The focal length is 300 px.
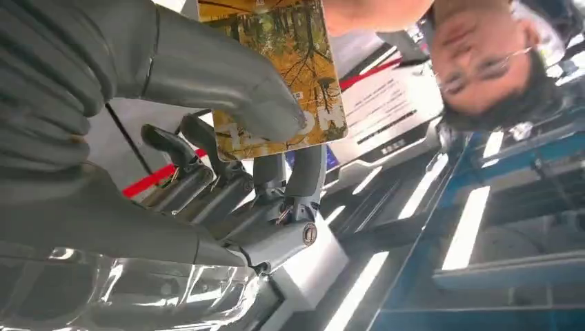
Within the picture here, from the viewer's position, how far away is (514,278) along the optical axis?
191.3 centimetres

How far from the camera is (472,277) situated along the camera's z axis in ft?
6.854

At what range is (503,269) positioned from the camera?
1.926 meters
